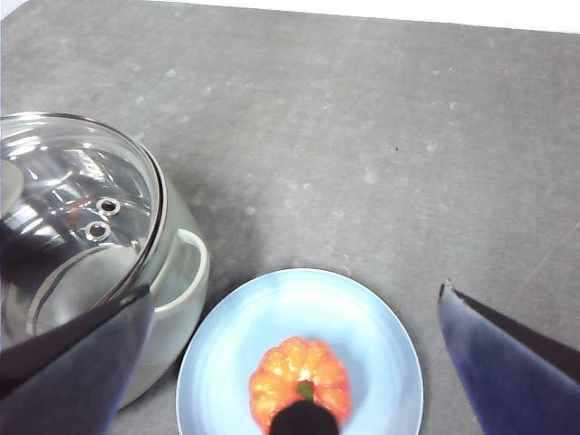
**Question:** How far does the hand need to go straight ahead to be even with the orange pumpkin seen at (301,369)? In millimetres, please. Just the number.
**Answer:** 128

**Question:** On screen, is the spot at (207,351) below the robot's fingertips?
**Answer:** yes

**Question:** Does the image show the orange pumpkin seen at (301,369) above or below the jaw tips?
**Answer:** below

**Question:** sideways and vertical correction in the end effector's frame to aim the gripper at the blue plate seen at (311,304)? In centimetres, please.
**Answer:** 1.4 to the right, 14.7 down

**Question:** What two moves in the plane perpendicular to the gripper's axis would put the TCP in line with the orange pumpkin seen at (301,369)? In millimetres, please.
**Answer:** 3 to the right, 144 down

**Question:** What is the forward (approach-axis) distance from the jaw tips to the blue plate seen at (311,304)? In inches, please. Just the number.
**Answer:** 8.6

